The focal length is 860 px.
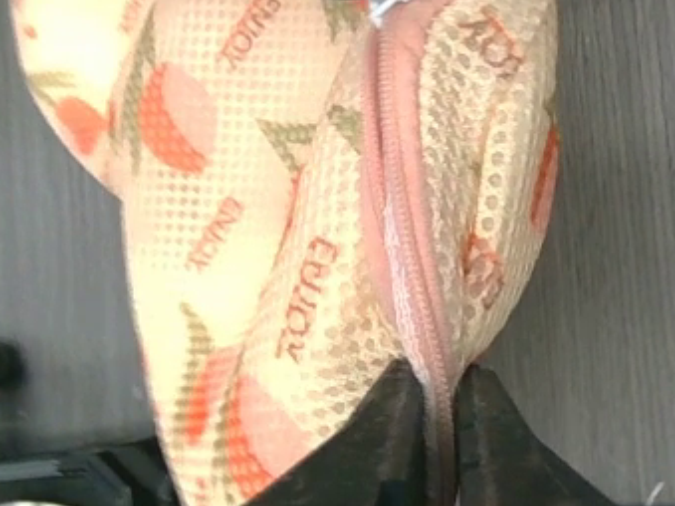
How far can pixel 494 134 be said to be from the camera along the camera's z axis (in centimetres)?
14.2

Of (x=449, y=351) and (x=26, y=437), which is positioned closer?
(x=449, y=351)

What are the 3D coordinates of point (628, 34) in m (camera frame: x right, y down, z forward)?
(0.086, -0.065, 0.247)

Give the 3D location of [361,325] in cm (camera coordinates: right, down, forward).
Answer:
(0.5, 1.2, 14.7)

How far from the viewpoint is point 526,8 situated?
147 mm

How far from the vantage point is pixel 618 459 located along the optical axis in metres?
0.244

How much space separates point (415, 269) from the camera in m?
0.132

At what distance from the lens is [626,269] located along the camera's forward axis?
24.5 cm

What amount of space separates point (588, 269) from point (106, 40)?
0.156 meters

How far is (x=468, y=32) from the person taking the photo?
0.467ft

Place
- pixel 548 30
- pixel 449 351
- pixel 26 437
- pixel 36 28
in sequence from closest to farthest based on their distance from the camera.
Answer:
pixel 449 351, pixel 548 30, pixel 36 28, pixel 26 437

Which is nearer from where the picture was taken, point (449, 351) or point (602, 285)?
point (449, 351)

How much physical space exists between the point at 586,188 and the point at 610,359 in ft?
0.170

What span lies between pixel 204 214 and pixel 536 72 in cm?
10.9

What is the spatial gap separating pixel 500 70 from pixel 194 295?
111 mm

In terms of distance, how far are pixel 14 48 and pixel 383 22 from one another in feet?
0.941

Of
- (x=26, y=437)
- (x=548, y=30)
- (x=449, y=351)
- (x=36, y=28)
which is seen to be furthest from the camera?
(x=26, y=437)

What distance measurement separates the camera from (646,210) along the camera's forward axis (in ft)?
0.796

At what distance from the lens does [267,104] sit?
8.96 inches

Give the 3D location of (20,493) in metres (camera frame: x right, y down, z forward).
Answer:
(-0.099, 0.077, 0.286)

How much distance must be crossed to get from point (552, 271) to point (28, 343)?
0.228 m

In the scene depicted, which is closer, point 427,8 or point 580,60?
point 427,8

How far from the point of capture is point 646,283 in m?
0.242
